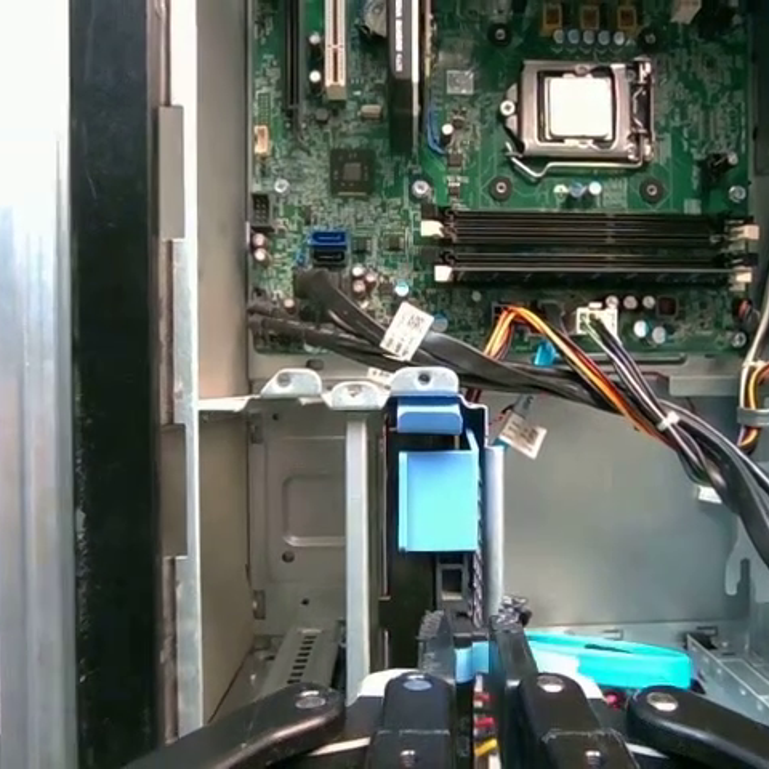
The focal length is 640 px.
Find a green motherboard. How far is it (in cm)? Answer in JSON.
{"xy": [329, 172], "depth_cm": 29.8}
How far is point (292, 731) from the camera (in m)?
0.096
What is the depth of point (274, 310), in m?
0.267
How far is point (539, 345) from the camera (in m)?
0.274
